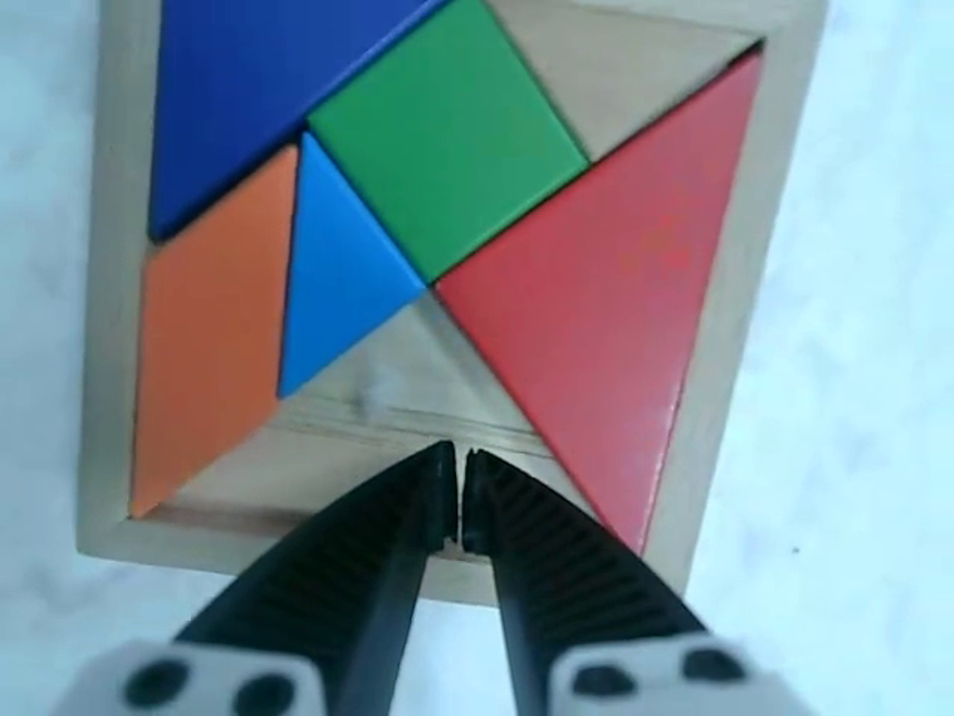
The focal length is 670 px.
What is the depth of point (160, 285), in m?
0.13
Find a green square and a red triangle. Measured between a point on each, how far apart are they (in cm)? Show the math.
Green square: pixel (449, 137), depth ≈ 12.7 cm
Red triangle: pixel (582, 302), depth ≈ 13.7 cm
Difference across the image ≈ 4.0 cm
Depth difference = 13.7 - 12.7 = 1.0 cm
Distance = √(difference across the image² + depth difference²) = √(4.0² + 1.0²) = 4.1 cm
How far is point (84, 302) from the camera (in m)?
0.13
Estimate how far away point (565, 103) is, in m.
0.13
